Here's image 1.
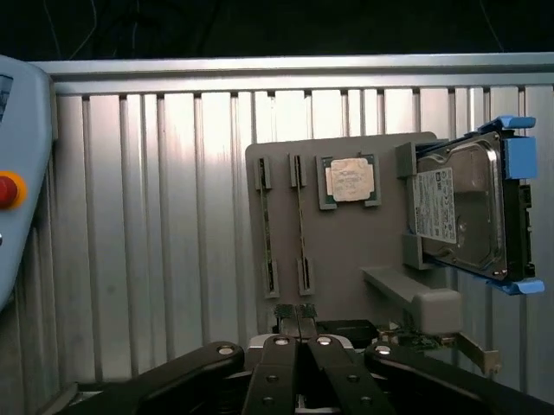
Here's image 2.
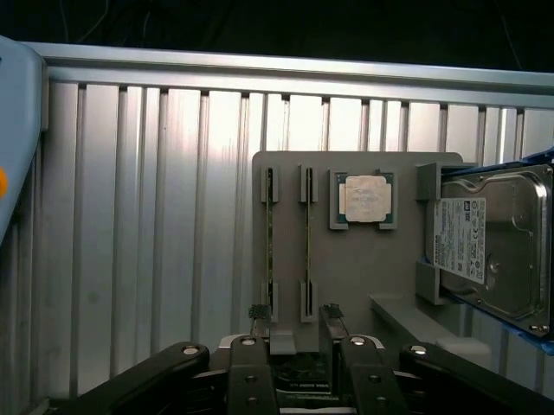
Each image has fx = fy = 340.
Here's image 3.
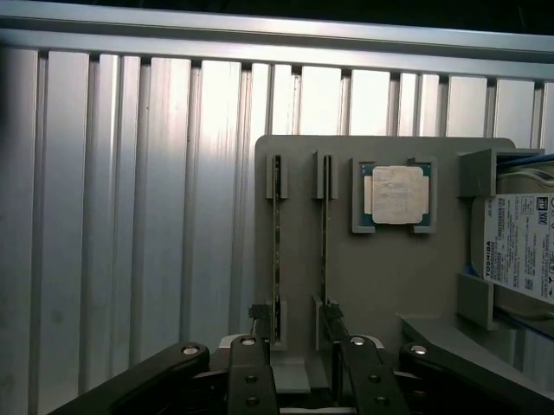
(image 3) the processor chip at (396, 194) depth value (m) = 0.253
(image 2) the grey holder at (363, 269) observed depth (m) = 0.333
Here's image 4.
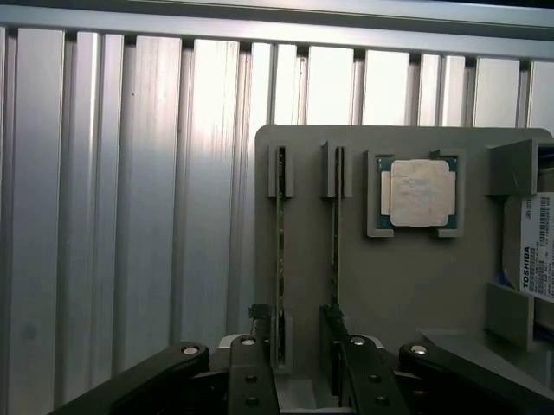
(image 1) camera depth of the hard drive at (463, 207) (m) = 0.257
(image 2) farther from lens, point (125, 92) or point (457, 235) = point (125, 92)
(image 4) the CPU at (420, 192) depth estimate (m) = 0.219
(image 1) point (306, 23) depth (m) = 1.164
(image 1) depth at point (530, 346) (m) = 0.387
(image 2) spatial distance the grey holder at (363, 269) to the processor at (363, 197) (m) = 0.071
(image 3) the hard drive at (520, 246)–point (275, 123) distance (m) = 0.188
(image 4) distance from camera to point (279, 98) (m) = 0.236
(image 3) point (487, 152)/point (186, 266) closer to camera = point (487, 152)
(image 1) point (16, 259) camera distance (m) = 0.331
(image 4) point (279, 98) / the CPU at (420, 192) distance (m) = 0.113
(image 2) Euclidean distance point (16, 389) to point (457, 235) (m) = 0.439
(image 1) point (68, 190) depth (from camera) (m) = 0.364
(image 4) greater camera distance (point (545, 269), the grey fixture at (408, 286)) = grey fixture at (408, 286)
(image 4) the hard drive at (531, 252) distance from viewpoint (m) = 0.202
